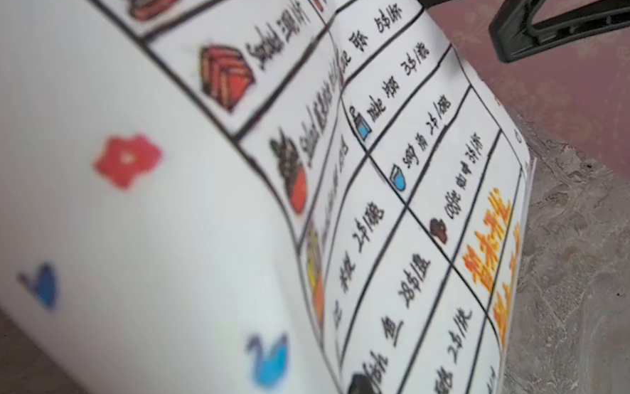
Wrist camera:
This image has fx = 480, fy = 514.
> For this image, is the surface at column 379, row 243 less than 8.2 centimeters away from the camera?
no
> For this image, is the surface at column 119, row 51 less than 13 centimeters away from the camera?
yes
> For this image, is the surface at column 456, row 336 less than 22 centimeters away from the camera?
yes
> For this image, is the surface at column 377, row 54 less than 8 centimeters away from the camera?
no
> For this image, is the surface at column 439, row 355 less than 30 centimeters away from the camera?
yes
